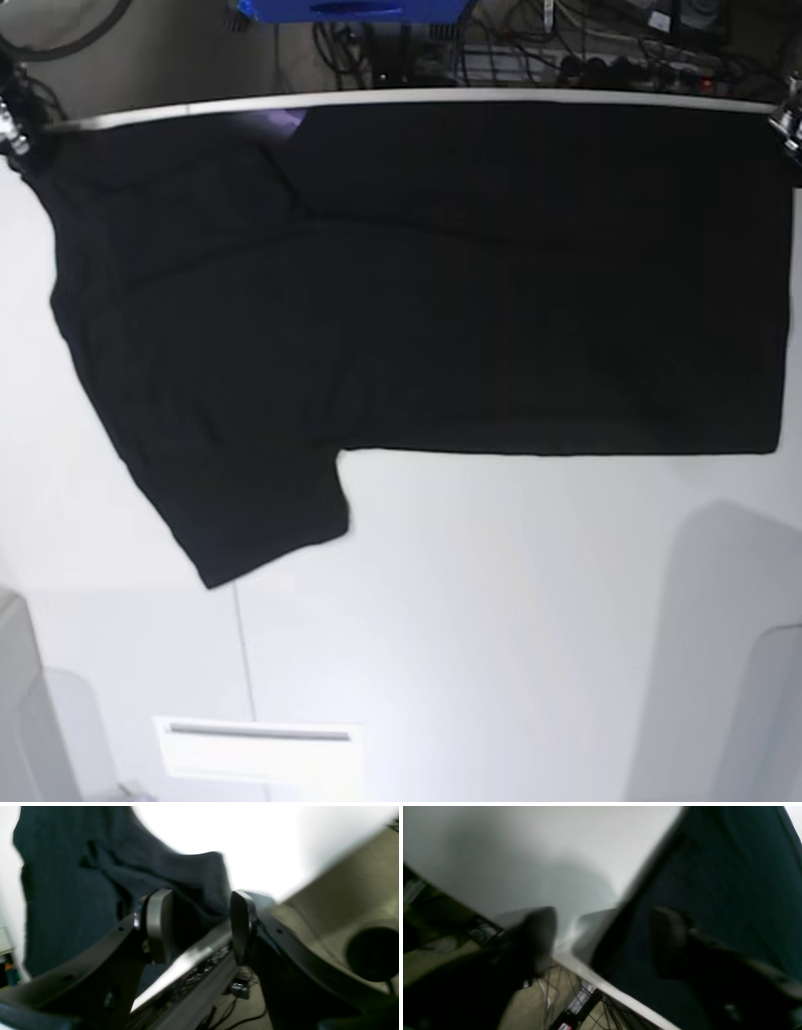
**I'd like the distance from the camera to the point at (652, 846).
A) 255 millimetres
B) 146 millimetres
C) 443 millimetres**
B) 146 millimetres

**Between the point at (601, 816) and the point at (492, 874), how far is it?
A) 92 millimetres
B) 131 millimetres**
A) 92 millimetres

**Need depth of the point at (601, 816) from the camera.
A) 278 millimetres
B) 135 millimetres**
B) 135 millimetres

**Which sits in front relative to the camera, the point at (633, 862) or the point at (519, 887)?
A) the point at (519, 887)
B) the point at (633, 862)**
A) the point at (519, 887)

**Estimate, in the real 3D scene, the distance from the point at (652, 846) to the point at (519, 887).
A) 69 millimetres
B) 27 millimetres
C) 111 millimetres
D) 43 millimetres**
C) 111 millimetres

